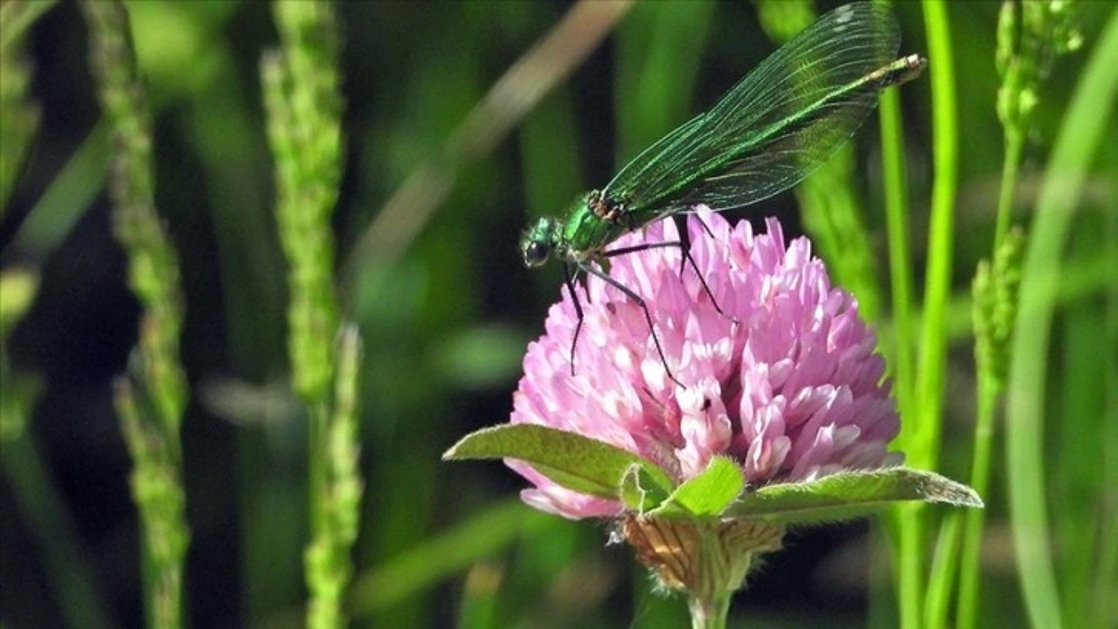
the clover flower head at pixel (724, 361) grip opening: 3 centimeters
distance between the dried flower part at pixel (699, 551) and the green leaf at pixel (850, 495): 2 centimeters
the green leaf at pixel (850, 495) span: 2 centimeters
